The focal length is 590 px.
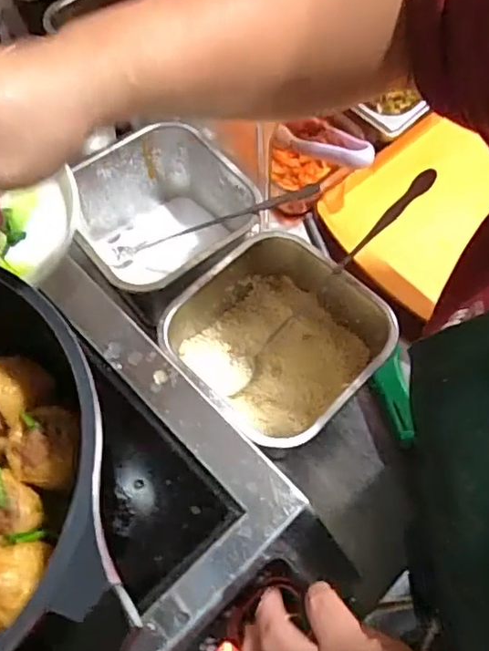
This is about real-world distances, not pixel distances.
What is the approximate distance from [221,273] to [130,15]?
227mm

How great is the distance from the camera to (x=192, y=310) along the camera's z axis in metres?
0.500

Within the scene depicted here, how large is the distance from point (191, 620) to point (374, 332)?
0.260 m

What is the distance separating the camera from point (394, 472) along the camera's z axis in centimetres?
50.6

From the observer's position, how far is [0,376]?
37.4cm

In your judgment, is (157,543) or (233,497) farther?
(157,543)

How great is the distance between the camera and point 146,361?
43.2 centimetres

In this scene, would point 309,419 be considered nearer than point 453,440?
No

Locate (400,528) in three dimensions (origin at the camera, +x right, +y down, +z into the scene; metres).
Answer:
(0.131, 0.171, 0.484)

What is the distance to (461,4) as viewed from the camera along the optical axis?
28.6 centimetres

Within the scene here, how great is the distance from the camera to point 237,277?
51.1 cm

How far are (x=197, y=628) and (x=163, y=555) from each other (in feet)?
0.553

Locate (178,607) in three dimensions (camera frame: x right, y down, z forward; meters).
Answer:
(-0.039, 0.172, 0.358)

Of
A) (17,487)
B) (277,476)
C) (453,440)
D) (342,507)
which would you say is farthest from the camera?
(342,507)

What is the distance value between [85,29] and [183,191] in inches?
13.43

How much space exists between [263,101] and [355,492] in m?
0.332

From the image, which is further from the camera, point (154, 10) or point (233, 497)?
point (233, 497)

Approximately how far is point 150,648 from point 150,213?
42.5cm

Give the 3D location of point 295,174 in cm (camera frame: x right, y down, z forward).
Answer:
(5.7, -16.3, 64.5)

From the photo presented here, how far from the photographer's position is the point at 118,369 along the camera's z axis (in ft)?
1.400

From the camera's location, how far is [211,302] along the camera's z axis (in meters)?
0.508

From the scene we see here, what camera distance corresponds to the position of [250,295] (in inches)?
21.37

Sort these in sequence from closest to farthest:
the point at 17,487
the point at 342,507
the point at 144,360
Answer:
the point at 17,487
the point at 144,360
the point at 342,507
